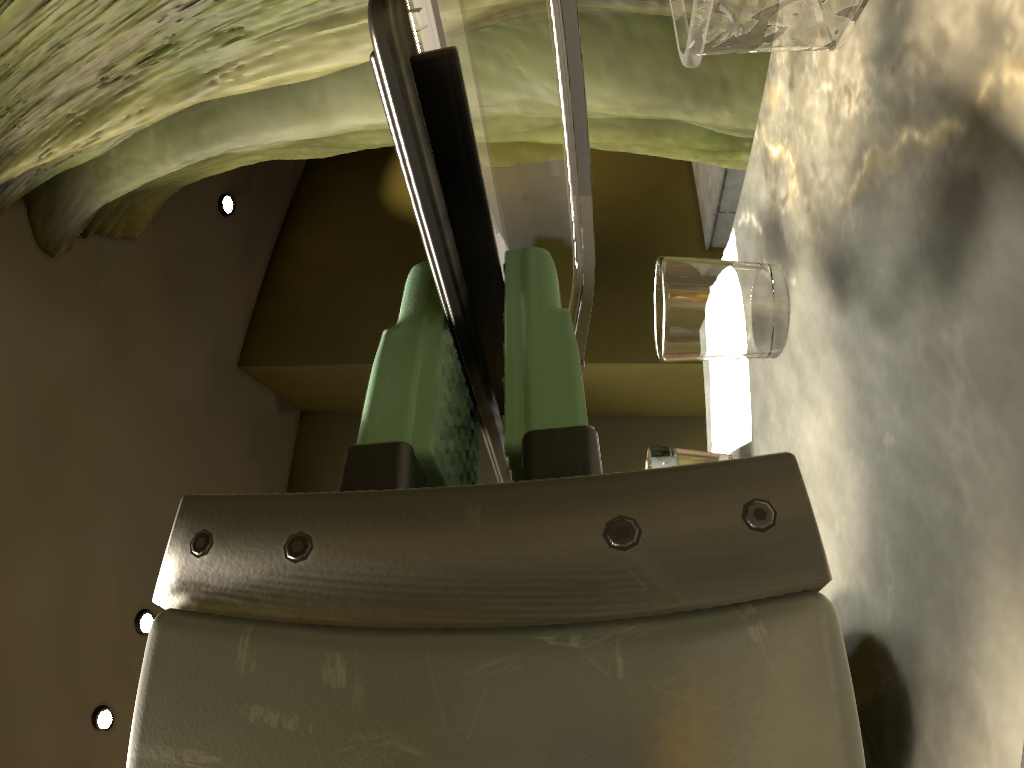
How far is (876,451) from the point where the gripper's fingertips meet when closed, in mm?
193

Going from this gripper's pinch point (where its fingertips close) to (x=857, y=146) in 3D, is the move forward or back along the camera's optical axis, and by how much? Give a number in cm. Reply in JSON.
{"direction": "forward", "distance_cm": 7.0}

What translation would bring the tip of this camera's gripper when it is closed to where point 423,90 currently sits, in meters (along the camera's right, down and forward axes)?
(-0.009, -0.029, -0.055)

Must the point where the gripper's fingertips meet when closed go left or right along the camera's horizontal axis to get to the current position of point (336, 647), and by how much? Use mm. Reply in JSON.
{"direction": "left", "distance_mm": 16}

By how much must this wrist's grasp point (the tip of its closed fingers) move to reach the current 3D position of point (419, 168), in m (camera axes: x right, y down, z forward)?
(-0.009, -0.016, -0.055)

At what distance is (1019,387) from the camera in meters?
0.10

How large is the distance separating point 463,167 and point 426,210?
0.039ft

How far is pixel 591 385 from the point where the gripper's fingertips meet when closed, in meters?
2.06

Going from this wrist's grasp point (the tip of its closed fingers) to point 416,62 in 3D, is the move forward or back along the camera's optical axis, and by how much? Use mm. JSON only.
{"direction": "back", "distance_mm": 59}

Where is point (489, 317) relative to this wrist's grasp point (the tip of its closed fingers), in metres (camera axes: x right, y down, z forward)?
(0.000, 0.003, -0.017)

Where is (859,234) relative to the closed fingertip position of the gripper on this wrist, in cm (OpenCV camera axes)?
(17.5, -5.6, 8.3)

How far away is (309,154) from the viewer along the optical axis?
1190 millimetres

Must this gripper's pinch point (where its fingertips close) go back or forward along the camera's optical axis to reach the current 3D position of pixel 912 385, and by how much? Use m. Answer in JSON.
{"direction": "forward", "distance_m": 0.041}

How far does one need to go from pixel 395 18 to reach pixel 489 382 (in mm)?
82

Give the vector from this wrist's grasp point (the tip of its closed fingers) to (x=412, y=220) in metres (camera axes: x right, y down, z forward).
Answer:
(-0.468, -0.759, 2.271)

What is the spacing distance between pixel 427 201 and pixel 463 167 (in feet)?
0.04

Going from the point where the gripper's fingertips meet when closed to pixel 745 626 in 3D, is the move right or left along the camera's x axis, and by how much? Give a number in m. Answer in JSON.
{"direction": "right", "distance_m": 0.031}

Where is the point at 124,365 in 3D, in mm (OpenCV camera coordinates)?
(-1442, -69, 1602)

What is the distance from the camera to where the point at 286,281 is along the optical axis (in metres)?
2.42

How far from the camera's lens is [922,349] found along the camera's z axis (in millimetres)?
163
